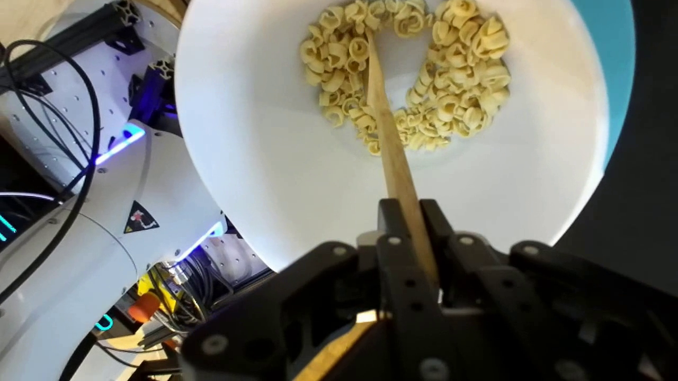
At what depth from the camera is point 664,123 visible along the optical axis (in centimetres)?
32.6

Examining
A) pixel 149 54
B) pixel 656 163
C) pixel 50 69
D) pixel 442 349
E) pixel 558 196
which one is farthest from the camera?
pixel 50 69

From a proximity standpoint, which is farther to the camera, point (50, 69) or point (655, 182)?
point (50, 69)

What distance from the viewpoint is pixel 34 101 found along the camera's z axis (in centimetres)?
56.9

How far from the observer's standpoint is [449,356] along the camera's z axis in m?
0.072

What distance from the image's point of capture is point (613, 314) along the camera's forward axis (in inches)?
3.92

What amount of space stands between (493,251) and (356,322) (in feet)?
0.163

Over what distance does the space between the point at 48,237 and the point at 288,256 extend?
234 mm

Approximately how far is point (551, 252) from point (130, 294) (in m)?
0.782

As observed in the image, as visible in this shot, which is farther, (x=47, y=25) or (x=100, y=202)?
(x=47, y=25)

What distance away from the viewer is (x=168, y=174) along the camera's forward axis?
0.449 m

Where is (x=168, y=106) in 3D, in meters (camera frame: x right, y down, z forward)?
(-0.209, -0.103, 0.469)

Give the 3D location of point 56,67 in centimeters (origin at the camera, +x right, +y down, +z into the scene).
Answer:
(-38.2, -16.5, 52.0)

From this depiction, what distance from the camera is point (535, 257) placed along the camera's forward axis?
0.117 meters

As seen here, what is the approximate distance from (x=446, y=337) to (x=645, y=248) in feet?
1.411

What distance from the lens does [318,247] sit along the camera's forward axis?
12.4 centimetres

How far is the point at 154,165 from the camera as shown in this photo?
0.447 m

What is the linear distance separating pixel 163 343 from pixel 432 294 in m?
0.967

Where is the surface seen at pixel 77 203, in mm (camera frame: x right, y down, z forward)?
(-249, 11, 366)

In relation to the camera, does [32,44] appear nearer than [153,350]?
Yes

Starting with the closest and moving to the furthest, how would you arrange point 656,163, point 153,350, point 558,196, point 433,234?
point 433,234 → point 558,196 → point 656,163 → point 153,350

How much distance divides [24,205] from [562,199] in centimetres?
73.6

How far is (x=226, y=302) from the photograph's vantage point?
2.140 feet
